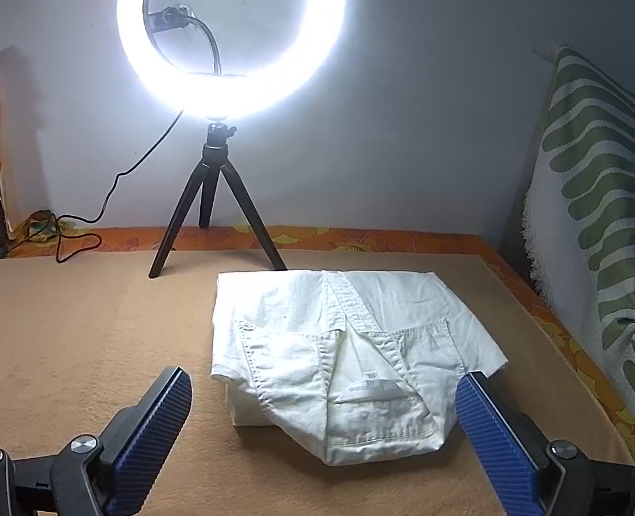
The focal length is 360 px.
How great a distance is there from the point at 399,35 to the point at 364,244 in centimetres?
32.9

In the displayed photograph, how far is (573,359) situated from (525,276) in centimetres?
22.6

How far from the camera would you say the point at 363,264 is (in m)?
0.514

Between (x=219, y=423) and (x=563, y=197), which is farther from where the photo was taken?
(x=563, y=197)

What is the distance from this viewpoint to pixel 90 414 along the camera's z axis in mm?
244

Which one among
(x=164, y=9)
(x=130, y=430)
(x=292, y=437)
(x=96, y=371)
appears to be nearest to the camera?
(x=130, y=430)

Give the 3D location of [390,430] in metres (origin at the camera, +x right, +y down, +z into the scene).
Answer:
(0.056, 0.132, 0.254)

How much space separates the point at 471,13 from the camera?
43.8cm

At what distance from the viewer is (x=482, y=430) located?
0.084 meters

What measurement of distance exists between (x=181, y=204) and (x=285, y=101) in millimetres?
211

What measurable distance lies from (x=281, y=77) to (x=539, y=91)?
1.594 feet

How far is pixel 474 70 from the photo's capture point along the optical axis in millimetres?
492

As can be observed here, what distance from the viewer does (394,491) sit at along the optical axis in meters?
0.229

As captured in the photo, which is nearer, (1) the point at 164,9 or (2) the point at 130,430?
(2) the point at 130,430

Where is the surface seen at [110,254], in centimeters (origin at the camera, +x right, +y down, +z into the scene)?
(-30.0, -0.7, 46.6)

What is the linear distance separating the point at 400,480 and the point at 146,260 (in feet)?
1.352

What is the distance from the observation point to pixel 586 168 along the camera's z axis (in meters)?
0.457

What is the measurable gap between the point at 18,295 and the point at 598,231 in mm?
847

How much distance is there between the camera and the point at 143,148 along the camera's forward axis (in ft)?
1.582

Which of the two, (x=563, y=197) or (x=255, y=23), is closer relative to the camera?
(x=255, y=23)

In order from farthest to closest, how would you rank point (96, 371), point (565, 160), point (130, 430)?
point (565, 160)
point (96, 371)
point (130, 430)

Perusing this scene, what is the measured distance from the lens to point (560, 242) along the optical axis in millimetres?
501

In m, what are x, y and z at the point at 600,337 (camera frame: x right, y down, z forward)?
(0.419, 0.114, 0.408)
